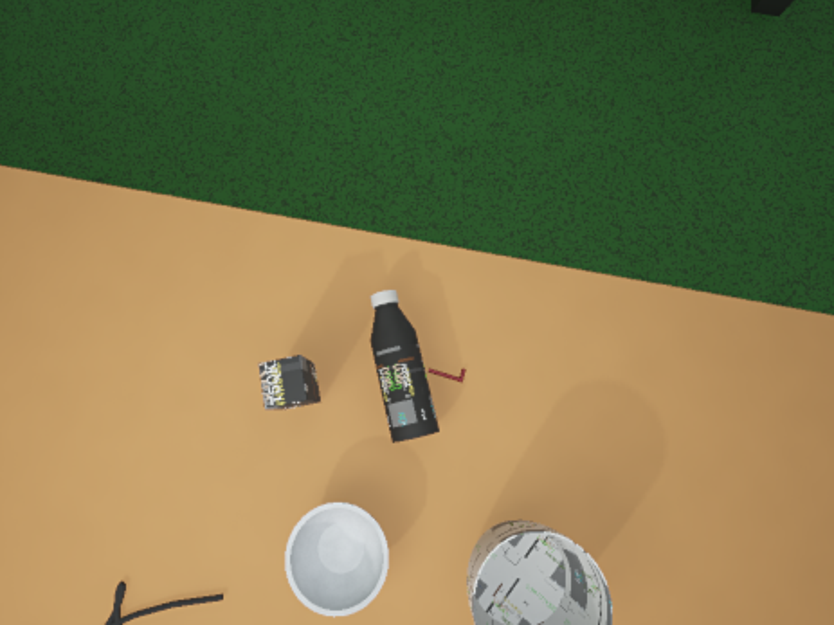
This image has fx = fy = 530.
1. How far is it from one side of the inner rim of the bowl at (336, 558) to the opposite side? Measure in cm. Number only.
9.0
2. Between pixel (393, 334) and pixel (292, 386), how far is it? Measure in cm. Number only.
11.8
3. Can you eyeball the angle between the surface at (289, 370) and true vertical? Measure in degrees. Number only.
90
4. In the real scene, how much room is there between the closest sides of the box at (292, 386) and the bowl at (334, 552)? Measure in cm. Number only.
9.9
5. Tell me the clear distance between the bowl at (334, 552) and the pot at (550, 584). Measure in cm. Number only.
7.5
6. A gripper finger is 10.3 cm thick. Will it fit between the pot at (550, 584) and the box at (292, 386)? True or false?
True.
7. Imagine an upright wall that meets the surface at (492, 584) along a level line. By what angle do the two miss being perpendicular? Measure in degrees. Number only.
0
